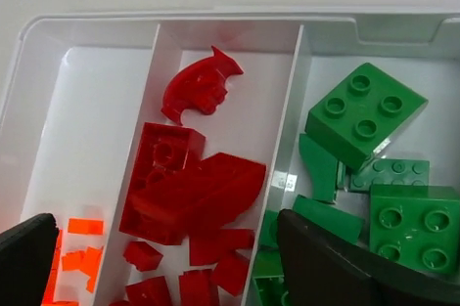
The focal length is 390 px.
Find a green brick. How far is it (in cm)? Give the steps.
Pixel: (354, 122)
Edge pixels: (327, 150), (394, 78)
Size in pixels = √((394 - 327)² + (150 - 78)²) = 98 px
True size ≈ 4.2 cm
Depth = focal length · true size / size in pixels = 390 · 4.2 / 98 = 16.7 cm
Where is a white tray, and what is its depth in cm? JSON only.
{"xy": [91, 74], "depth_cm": 27.5}
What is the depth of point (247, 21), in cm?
19.2
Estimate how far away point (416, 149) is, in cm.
17.9
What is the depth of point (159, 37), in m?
0.218
